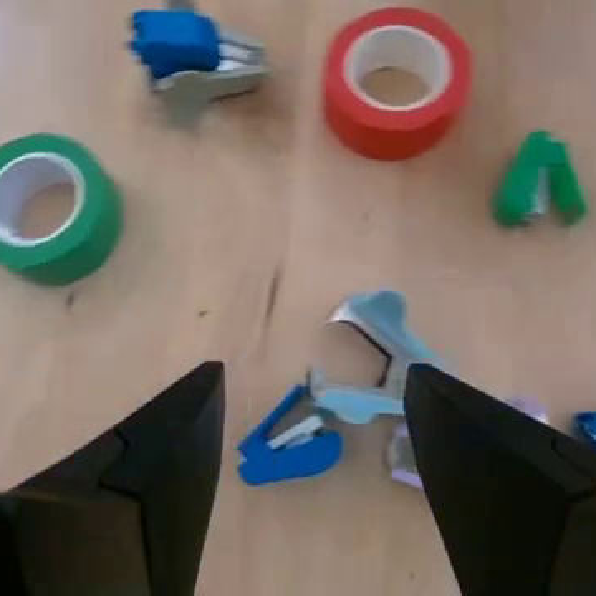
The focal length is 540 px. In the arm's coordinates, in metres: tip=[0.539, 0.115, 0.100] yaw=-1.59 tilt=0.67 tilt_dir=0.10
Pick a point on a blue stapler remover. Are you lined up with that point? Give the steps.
Blue stapler remover: pixel (290, 439)
Where the gripper would land if it went straight down: (324, 424)
Error right in the image ≈ -0.012 m
Error up in the image ≈ -0.005 m
Image right, in the arm's axes = (cos(yaw), sin(yaw)) = (cos(-1.59), sin(-1.59)) = (-0.019, -1.000)
Image up, in the arm's axes = (-sin(yaw), cos(yaw)) = (1.000, -0.019)
Move = error right × image right + error up × image up = -0.012 × (-0.019, -1.000) + (-0.005) × (1.000, -0.019) = (-0.005, 0.012) m
Goal = tip + move = (0.539, 0.115) + (-0.005, 0.012) = (0.534, 0.127) m
Distance to move = √((-0.005)² + 0.012²) = 0.013 m
Lined up (within 0.02 m)? 0.013 < 0.02, so yes
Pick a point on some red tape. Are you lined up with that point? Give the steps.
Red tape: pixel (396, 81)
Where the gripper would land if it went straight down: (324, 424)
Error right in the image ≈ 0.038 m
Error up in the image ≈ 0.156 m
Image right, in the arm's axes = (cos(yaw), sin(yaw)) = (cos(-1.59), sin(-1.59)) = (-0.019, -1.000)
Image up, in the arm's axes = (-sin(yaw), cos(yaw)) = (1.000, -0.019)
Move = error right × image right + error up × image up = 0.038 × (-0.019, -1.000) + 0.156 × (1.000, -0.019) = (0.155, -0.041) m
Goal = tip + move = (0.539, 0.115) + (0.155, -0.041) = (0.694, 0.074) m
Distance to move = √(0.155² + (-0.041)²) = 0.160 m
Lined up (within 0.02 m)? 0.160 ≥ 0.02, so no
